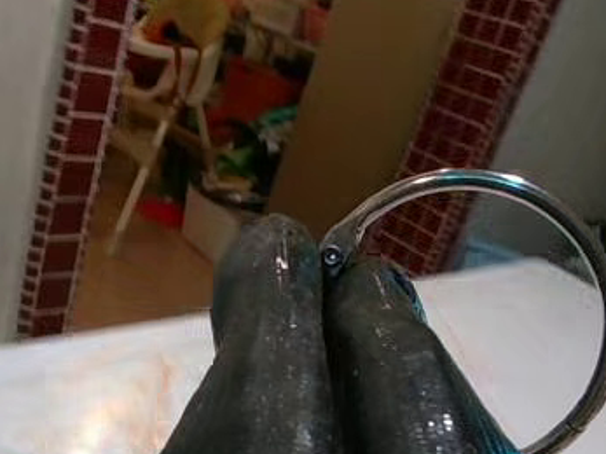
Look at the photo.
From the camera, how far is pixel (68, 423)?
0.353m.
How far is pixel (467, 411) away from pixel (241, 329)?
0.024m.
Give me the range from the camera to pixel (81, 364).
0.404m.
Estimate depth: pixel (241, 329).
0.073m.
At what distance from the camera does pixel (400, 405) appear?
0.064m.
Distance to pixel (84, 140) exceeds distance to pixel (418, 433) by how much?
0.778m.
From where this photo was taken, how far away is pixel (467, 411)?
0.064m.
